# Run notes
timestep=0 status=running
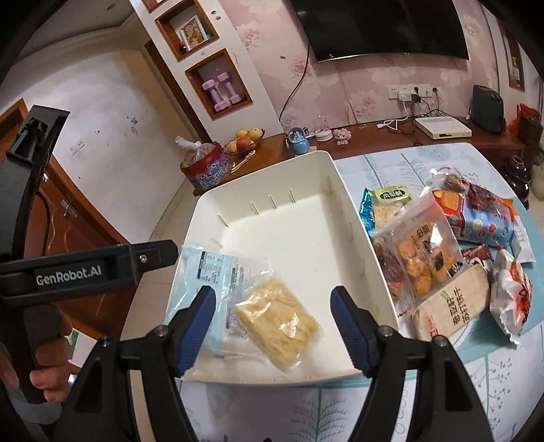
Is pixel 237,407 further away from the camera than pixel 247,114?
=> no
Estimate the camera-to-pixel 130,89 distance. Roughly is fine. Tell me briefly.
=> Pixel 130,89 sits about 57 in away.
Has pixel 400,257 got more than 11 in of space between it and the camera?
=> no
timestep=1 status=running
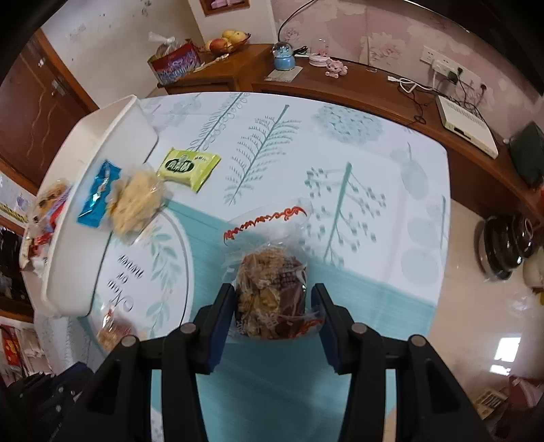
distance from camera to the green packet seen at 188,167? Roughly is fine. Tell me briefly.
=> Its depth is about 8 in.
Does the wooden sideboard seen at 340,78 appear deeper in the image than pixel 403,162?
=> yes
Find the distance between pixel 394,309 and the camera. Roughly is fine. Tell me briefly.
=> Looks like 6 in.
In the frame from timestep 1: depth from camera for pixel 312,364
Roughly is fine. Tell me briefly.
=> It's 5 in away.
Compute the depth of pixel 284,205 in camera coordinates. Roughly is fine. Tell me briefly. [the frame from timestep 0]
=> About 15 in from the camera.
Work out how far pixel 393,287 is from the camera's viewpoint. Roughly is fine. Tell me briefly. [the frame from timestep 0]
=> 7 in, roughly.
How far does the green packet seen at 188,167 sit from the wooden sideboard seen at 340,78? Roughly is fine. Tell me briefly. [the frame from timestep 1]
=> Roughly 34 in in a straight line.
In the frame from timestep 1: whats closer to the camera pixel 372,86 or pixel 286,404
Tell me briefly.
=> It looks like pixel 286,404 is nearer.
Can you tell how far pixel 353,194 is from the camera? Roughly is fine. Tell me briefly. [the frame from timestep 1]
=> 7 in.
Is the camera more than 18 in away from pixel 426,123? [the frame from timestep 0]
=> yes
